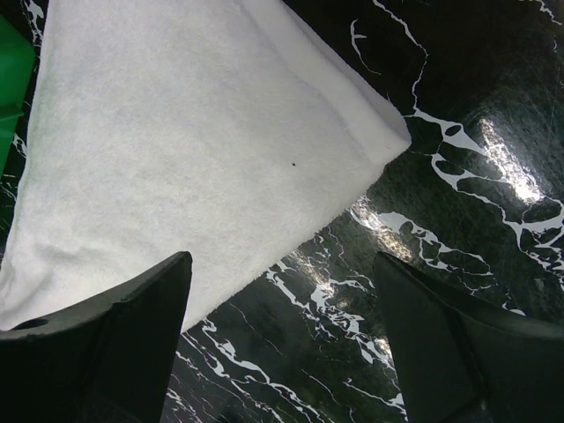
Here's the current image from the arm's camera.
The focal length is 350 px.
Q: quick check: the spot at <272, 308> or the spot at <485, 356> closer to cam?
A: The spot at <485, 356> is closest.
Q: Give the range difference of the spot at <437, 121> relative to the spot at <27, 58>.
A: Looks like -2.4 inches.
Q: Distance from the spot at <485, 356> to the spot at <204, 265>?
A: approx 9.0 inches
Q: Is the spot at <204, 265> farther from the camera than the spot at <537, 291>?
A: Yes
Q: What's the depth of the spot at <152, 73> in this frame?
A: Maybe 8.0 inches.
